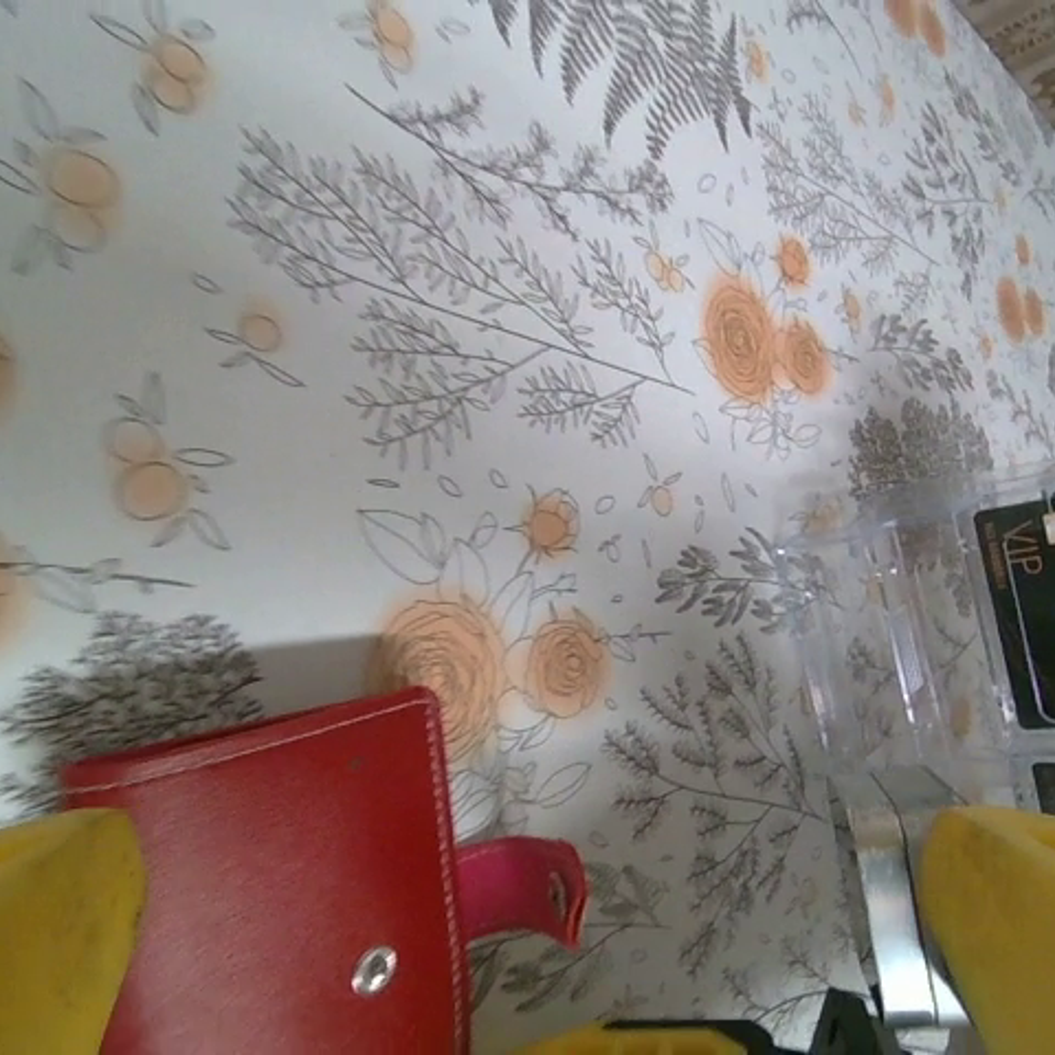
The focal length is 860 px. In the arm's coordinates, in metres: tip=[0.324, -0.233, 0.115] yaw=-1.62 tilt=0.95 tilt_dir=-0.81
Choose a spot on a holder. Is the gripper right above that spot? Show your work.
Holder: at (278, 878)
Spot straight below the gripper: (253, 785)
Offset right in the picture ~ 0.006 m
Offset up in the picture ~ -0.017 m
Picture right, in the arm's axes = (cos(yaw), sin(yaw)) = (cos(-1.62), sin(-1.62)) = (-0.049, -0.999)
Picture up, in the arm's axes = (-sin(yaw), cos(yaw)) = (0.999, -0.049)
Move = offset right * picture right + offset up * picture up = 0.006 * (-0.049, -0.999) + (-0.017) * (0.999, -0.049) = (-0.017, -0.005) m
New position = tip + move = (0.324, -0.233) + (-0.017, -0.005) = (0.307, -0.238) m
Length of the move = sqrt((-0.017)**2 + (-0.005)**2) = 0.018 m
Lined up (within 0.02 m)? 0.018 < 0.02, so yes
